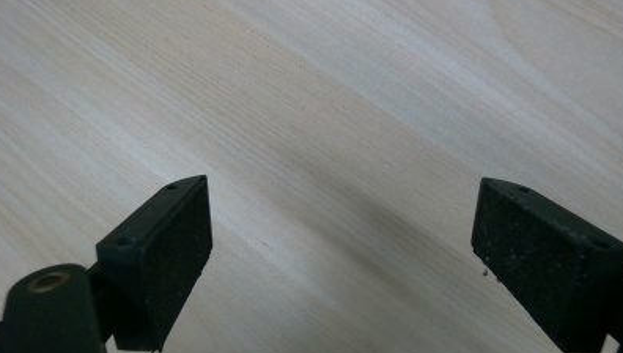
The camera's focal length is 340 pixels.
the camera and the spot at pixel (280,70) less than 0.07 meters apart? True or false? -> False
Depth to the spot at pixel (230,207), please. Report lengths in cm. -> I'd estimate 15.4 centimeters.
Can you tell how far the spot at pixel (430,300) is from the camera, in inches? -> About 5.6 inches from the camera.
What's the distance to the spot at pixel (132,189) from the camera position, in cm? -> Roughly 15.9 centimeters from the viewpoint.
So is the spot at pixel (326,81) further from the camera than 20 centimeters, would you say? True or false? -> False
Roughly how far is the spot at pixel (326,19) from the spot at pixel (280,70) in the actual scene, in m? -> It comes to 0.030 meters.
